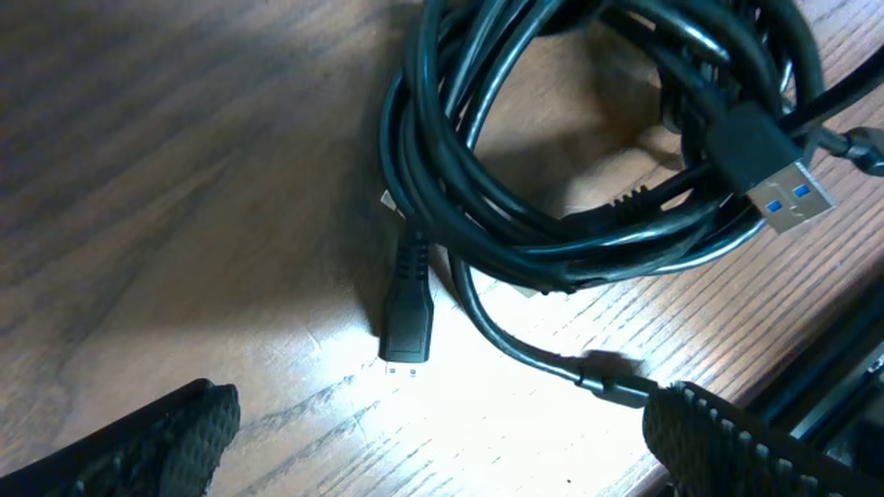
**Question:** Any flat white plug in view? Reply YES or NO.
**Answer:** NO

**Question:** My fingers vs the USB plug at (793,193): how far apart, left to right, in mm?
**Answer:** Roughly 80 millimetres right.

